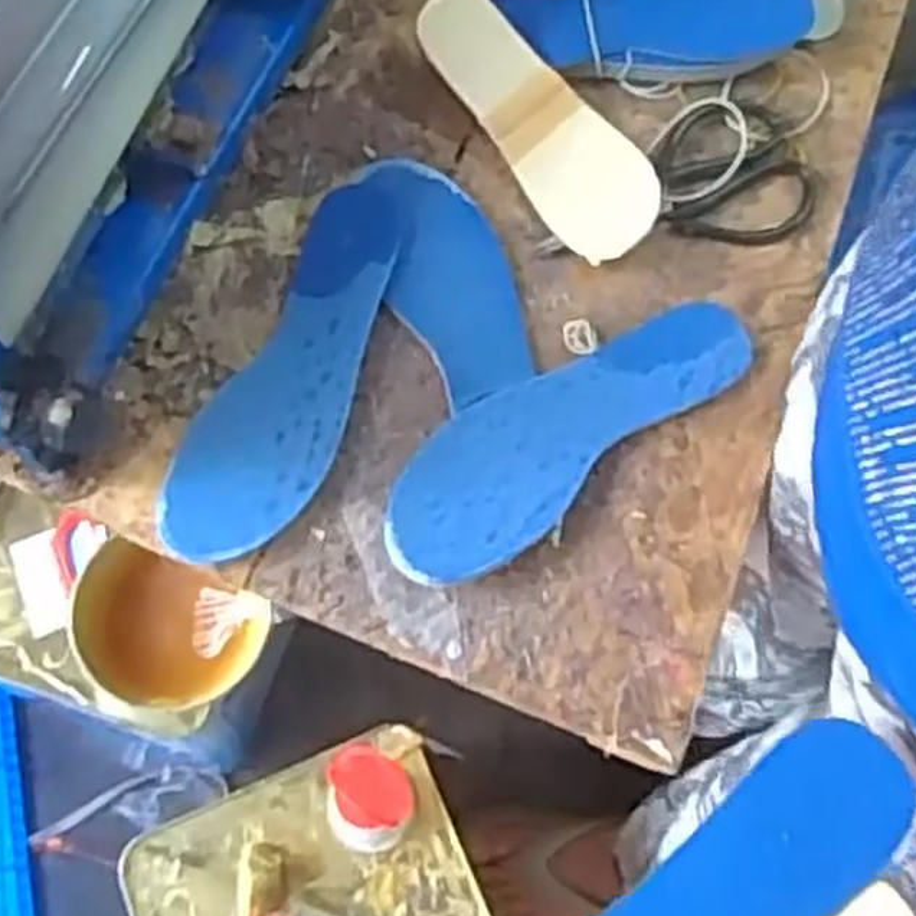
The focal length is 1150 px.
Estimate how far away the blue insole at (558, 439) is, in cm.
62.2
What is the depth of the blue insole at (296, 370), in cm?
63.7
